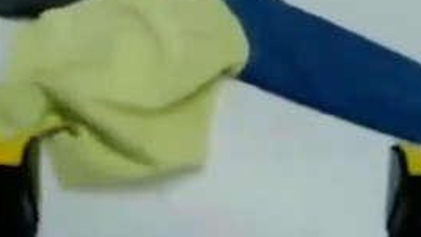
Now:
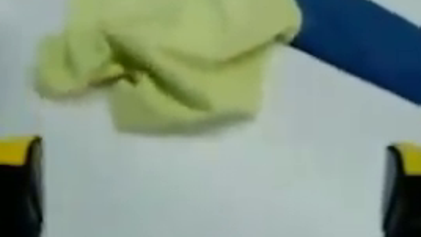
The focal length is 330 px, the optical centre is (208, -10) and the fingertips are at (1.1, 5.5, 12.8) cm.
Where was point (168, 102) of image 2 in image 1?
[110, 155]
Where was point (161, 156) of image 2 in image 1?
[107, 211]
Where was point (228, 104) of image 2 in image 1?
[172, 157]
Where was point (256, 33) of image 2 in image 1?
[199, 71]
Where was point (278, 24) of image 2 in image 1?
[223, 57]
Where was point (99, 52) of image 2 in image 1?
[36, 105]
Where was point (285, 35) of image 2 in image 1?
[231, 68]
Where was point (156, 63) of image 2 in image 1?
[92, 116]
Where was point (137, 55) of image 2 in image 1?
[73, 108]
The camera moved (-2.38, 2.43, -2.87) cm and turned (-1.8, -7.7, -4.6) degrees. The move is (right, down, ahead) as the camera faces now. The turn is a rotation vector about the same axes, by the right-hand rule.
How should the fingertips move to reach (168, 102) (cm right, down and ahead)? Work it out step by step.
In image 1: (110, 155)
Lens distortion: too large to triangulate
Estimated depth ~ 29.1 cm
Right of the camera ~ -3.7 cm
Down from the camera ~ 10.4 cm
Offset = (right, down, depth) - fingertips = (-3.7, 10.4, 29.1) - (1.1, 5.5, 12.8) = (-4.8, 4.9, 16.3) cm
Between the fingers? no
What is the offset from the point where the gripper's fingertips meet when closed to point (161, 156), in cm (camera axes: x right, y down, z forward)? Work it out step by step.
In image 1: (107, 211)
Lens distortion: too large to triangulate
Estimated depth ~ 25.8 cm
Right of the camera ~ -4.1 cm
Down from the camera ~ 14.4 cm
Offset = (right, down, depth) - fingertips = (-4.1, 14.4, 25.8) - (1.1, 5.5, 12.8) = (-5.2, 8.9, 13.0) cm
Between the fingers? no
